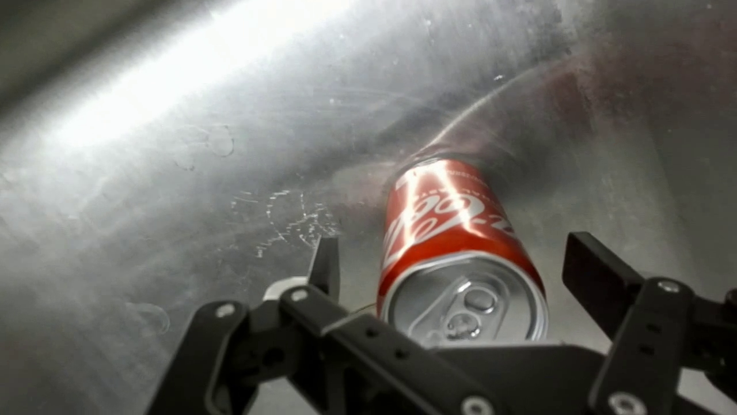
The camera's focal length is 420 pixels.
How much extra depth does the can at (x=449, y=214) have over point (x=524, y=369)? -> 6.7 cm
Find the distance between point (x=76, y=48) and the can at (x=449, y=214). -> 20.1 cm
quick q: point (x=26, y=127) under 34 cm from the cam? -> Yes
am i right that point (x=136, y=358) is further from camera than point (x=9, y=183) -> Yes
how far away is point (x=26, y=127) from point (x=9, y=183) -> 3.7 cm
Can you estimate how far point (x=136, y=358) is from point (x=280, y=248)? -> 12.7 cm
